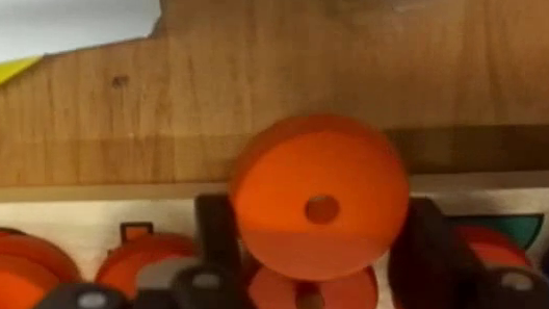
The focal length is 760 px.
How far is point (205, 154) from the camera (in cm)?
21.2
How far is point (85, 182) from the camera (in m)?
0.218
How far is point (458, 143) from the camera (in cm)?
20.6
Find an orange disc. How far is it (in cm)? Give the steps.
Pixel: (321, 189)
Edge pixels: (236, 217), (406, 175)
Apparent size = sqrt((406 - 236)^2 + (217 - 175)^2) = 175 px
Actual size ≈ 3.5 cm
Distance = focal length * actual size / apparent size = 760 * 3.5 / 175 = 15.2 cm
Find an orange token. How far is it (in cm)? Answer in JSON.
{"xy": [288, 299], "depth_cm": 17.6}
